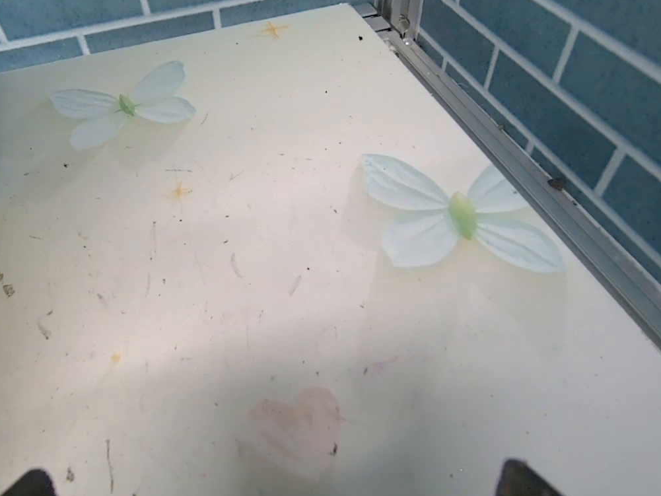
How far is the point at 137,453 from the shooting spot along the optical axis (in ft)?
0.549

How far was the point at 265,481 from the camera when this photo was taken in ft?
0.545

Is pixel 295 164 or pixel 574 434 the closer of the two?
pixel 574 434

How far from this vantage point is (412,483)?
171 millimetres

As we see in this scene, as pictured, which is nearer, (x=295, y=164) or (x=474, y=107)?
(x=295, y=164)

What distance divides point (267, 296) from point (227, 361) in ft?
0.118

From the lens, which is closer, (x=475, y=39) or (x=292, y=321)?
(x=292, y=321)

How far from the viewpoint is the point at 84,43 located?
1.212ft

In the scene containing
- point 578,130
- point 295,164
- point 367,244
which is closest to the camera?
point 367,244

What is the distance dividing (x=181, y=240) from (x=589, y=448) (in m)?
0.196

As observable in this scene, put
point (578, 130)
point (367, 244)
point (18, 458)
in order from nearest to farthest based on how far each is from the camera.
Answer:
point (18, 458) < point (367, 244) < point (578, 130)

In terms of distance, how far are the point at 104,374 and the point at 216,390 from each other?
0.051m

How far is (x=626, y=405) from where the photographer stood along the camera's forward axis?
196 mm

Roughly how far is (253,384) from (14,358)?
0.361 ft

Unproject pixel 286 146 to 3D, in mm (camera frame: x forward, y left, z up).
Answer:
(286, 30, 61)

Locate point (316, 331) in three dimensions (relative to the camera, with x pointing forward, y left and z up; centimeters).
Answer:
(20.6, 0.8, -3.5)

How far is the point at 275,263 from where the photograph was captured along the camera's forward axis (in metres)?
0.228

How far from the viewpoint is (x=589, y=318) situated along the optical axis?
21.8 centimetres

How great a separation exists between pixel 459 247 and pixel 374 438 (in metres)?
0.104

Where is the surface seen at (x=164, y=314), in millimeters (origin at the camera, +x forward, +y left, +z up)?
(205, 80, -30)

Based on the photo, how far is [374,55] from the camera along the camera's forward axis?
354 mm

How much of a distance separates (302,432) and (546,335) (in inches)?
4.49

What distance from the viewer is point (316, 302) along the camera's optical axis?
215mm
